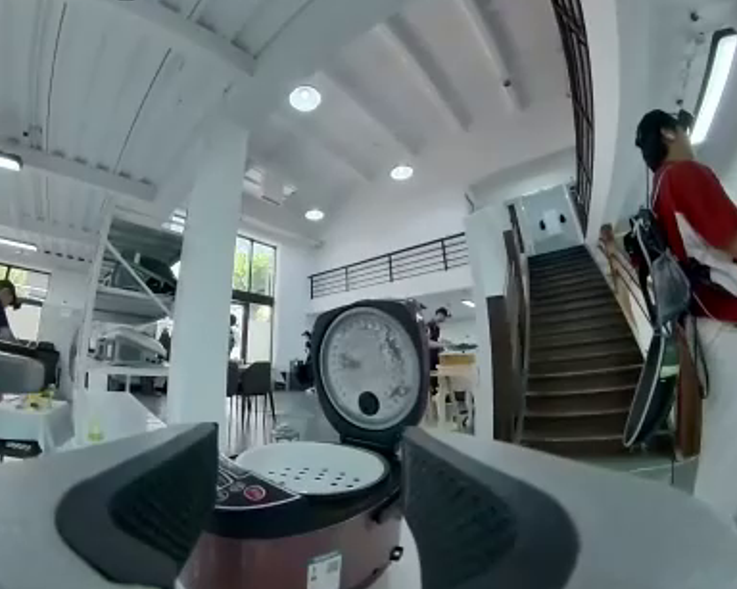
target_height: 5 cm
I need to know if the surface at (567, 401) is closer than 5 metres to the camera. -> Yes.
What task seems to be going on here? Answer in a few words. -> Using a rice cooker
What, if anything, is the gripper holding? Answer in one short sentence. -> The gripper does not appear to be holding anything.
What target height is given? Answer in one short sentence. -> The target height given is 5 cm.
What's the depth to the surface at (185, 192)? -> 2.28 metres.
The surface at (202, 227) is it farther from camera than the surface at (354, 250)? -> No.
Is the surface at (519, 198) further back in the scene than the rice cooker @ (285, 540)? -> Yes.
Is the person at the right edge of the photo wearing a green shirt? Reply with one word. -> No
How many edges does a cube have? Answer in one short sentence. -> A cube has 12 edges.
